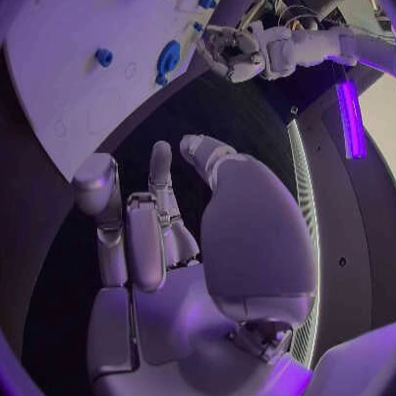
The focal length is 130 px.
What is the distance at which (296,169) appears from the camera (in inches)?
83.39

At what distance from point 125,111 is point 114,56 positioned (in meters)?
0.111

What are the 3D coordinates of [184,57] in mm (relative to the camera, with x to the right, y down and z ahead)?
(-38, -297, 270)

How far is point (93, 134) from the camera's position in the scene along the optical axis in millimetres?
163

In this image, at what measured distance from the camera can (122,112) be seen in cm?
20.2

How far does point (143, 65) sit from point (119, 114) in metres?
0.083

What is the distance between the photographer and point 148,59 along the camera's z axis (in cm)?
16.5

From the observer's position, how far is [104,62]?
7.8 cm

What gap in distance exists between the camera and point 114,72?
12.2 centimetres

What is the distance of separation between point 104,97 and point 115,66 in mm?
40

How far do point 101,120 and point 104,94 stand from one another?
0.128 feet

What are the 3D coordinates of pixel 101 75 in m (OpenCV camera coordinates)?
(-0.119, -0.117, 0.108)

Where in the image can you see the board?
(66, 52)

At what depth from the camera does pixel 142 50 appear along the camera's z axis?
0.137m

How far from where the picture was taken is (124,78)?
147mm
